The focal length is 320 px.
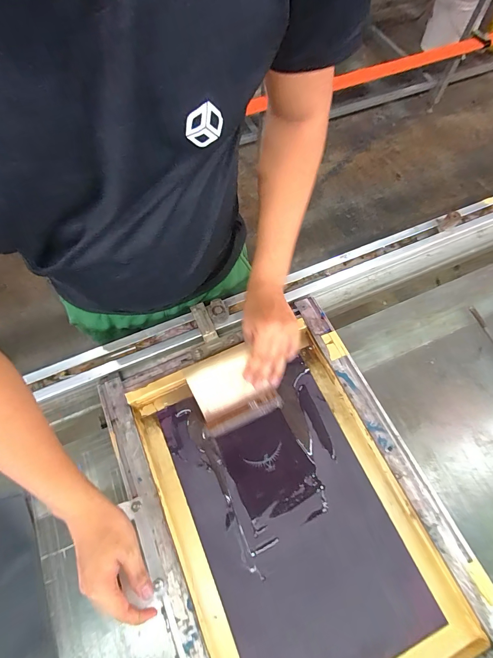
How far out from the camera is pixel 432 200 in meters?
1.755

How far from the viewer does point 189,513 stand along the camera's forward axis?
0.470 metres

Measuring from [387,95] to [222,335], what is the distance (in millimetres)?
2143

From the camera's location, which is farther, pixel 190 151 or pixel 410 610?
pixel 410 610

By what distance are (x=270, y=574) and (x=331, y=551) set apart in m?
0.089

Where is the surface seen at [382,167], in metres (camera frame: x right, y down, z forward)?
(0.755, -0.896, 1.800)

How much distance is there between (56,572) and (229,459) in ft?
0.895

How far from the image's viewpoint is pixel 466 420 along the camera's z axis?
52.0 centimetres

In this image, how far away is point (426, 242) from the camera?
2.054 ft

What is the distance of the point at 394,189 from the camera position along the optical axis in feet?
5.861

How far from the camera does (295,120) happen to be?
1.250ft

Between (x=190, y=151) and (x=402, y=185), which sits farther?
(x=402, y=185)

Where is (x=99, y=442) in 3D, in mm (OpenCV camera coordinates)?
(-236, 183, 522)

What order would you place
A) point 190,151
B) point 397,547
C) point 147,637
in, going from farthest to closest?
point 397,547, point 147,637, point 190,151

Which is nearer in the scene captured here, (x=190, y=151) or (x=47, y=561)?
(x=190, y=151)

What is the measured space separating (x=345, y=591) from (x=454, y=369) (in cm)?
37.9

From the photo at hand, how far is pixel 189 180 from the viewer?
0.290 m

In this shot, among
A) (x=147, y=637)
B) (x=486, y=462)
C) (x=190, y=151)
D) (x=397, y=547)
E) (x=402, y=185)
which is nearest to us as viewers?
(x=190, y=151)

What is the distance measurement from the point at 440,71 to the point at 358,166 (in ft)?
2.433

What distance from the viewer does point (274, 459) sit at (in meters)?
0.500

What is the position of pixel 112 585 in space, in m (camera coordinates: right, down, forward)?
(-0.147, 0.281, 0.357)

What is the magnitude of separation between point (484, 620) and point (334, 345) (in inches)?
15.32

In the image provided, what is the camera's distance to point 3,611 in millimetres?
423
